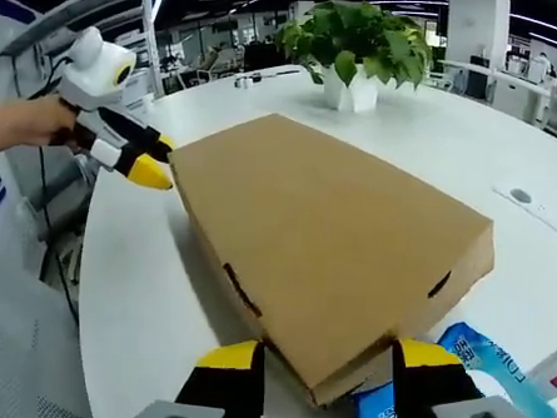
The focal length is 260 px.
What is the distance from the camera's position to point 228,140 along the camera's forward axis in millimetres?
286

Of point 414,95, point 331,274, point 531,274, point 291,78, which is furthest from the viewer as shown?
point 291,78

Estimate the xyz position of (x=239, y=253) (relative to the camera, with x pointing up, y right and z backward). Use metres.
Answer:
(-0.024, -0.022, -0.145)

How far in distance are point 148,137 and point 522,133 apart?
85.8 centimetres

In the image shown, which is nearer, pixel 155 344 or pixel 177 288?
pixel 155 344

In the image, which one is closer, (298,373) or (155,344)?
(298,373)

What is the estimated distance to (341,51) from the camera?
488 mm

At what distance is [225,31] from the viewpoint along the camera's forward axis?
5.287 m

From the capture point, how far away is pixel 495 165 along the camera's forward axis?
349 millimetres

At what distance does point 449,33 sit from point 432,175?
561.5cm

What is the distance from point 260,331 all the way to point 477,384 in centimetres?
13.7

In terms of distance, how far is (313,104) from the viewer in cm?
69.1

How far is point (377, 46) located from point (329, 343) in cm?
57.8

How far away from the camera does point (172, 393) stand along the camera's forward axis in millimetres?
161

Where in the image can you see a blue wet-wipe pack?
[482,389]

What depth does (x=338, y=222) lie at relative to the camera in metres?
0.150

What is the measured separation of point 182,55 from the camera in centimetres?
506.7

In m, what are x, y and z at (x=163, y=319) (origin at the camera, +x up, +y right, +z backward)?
(-0.102, -0.115, -0.221)
